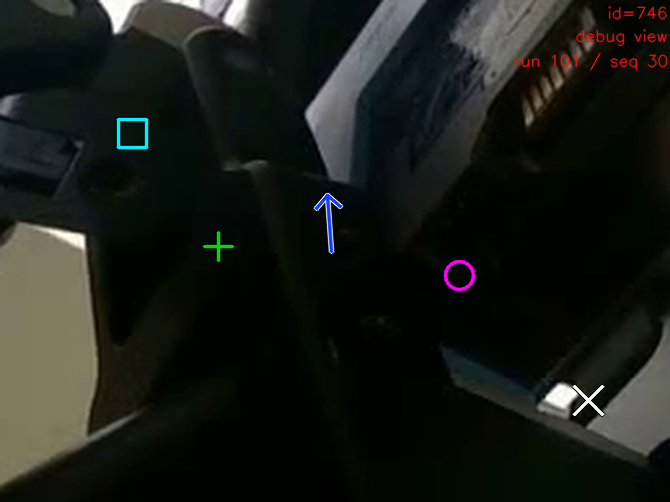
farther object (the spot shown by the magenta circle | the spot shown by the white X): spot shown by the white X
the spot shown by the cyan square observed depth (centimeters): 10.4
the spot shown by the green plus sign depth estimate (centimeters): 9.5
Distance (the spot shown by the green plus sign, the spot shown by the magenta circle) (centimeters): 2.3
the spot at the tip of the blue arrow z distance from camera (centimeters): 10.0
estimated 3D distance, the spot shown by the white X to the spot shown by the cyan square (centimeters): 6.0
